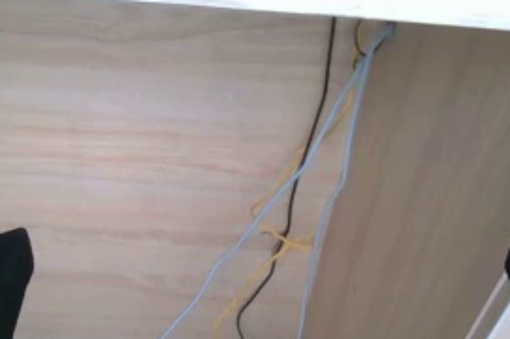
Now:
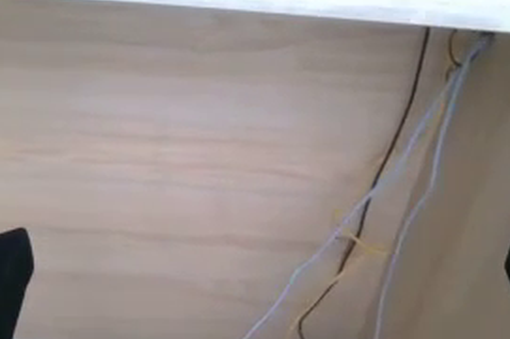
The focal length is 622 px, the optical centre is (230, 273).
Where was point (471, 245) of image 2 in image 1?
[375, 239]
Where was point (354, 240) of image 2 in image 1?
[275, 234]
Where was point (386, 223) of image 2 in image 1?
[313, 217]
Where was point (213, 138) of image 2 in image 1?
[128, 130]
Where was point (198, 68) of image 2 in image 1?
[105, 59]
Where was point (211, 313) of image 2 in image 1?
[148, 308]
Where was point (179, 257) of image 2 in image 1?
[109, 251]
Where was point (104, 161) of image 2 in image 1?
[21, 153]
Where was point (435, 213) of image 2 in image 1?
[351, 207]
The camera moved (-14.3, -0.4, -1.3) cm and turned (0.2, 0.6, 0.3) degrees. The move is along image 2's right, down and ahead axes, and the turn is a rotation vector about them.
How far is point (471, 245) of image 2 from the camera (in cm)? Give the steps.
Same point in image 1: (375, 239)
Lens distortion: small
Corrected for the turn = (375, 239) rotated by (-0.2, -0.6, -0.3) degrees = (368, 241)
Disparity in x = 368 − 471 = -103 px
Pixels from centre = 368 − 230 = 138 px
Depth = (focal length × move right − pixels from centre × move ahead) ÷ disparity = (622 × (-14.3) − 138 × (-1.3)) ÷ (-103) = (-8894.6 − (-179.4)) ÷ (-103) = -8715.2 ÷ (-103) = 84.6 cm
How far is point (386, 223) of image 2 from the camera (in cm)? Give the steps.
Same point in image 1: (313, 217)
Lens distortion: small
Corrected for the turn = (313, 217) rotated by (-0.2, -0.6, -0.3) degrees = (306, 219)
Disparity in x = 306 − 386 = -80 px
Pixels from centre = 306 − 230 = 76 px
Depth = (focal length × move right − pixels from centre × move ahead) ÷ disparity = (622 × (-14.3) − 76 × (-1.3)) ÷ (-80) = (-8894.6 − (-98.8)) ÷ (-80) = -8795.8 ÷ (-80) = 109.9 cm
